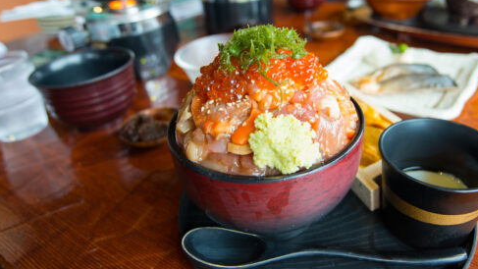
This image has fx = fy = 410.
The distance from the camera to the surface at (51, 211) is 354 millimeters.
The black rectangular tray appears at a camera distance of 273 millimeters.
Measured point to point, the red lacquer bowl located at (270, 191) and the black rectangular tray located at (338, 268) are 75 millimeters apart.
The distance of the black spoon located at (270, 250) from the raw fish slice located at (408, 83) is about 298 millimeters.
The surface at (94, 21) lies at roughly 522 millimeters from the camera.
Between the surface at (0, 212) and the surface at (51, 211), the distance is 46 millimeters.
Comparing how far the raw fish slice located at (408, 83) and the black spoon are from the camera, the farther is the raw fish slice.
